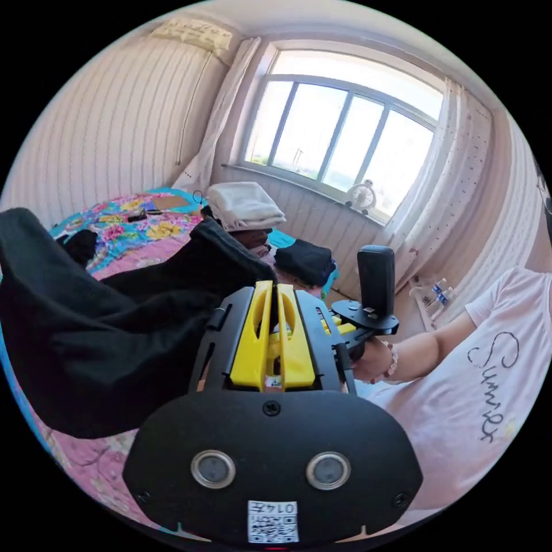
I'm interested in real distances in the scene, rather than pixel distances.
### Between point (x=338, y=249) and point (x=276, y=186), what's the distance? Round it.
Point (x=338, y=249) and point (x=276, y=186) are 1.1 meters apart.

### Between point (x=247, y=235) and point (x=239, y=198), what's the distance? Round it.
Point (x=247, y=235) and point (x=239, y=198) are 0.2 meters apart.

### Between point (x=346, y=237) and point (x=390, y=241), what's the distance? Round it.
Point (x=346, y=237) and point (x=390, y=241) are 0.5 meters apart.

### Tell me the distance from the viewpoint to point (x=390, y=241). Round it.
The photo places point (x=390, y=241) at a depth of 1.4 meters.

